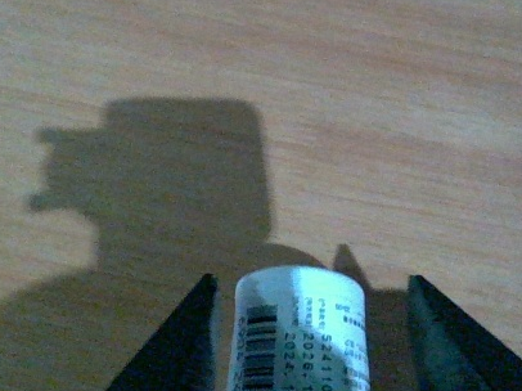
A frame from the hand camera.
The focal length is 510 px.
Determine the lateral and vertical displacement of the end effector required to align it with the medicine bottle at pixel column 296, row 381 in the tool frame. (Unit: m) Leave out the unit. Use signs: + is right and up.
[-0.003, -0.006]
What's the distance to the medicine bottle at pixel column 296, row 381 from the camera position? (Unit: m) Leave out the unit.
0.090
